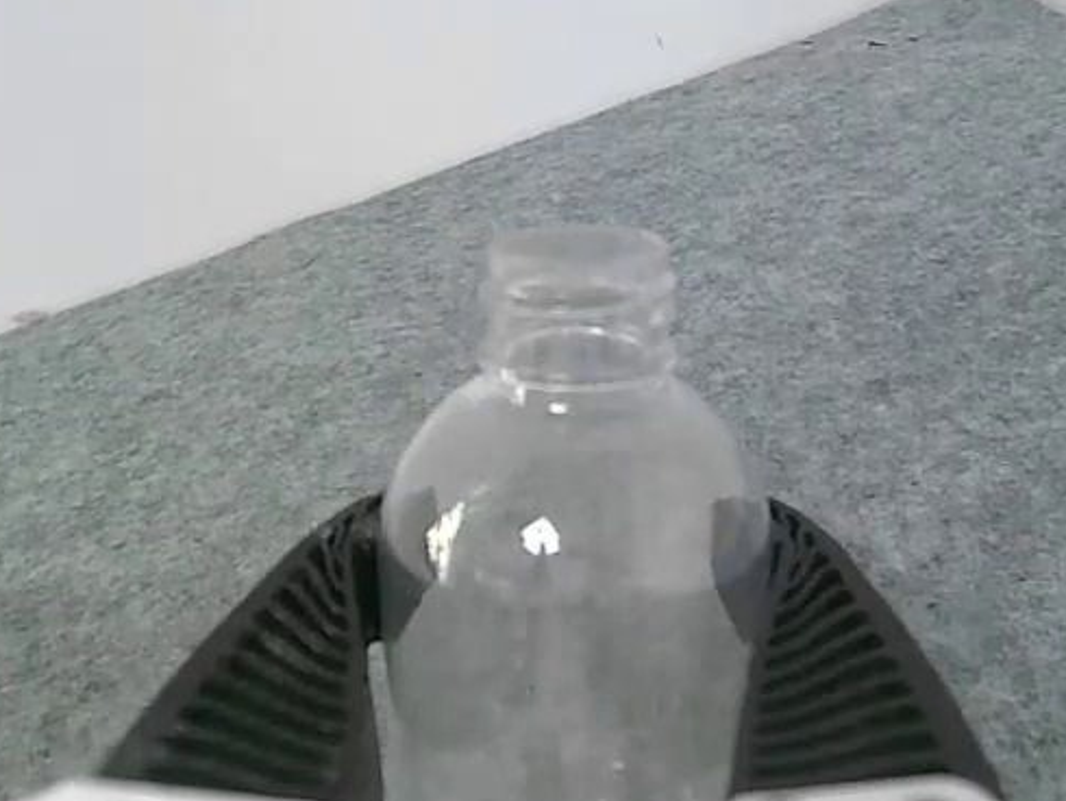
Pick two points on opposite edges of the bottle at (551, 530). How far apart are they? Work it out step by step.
True size ~ 4.5 cm
Edge pixels: (383, 530), (766, 530)
Size in pixels = 766 - 383 = 383 px
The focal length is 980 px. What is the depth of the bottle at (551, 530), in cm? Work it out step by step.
Depth = focal length * true size / size in pixels = 980 * 4.5 / 383 = 11.5 cm
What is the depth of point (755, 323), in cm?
32.1
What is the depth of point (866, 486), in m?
0.262
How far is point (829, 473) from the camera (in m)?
0.268
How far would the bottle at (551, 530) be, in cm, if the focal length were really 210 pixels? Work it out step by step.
Depth = focal length * true size / size in pixels = 210 * 4.5 / 383 = 2.5 cm
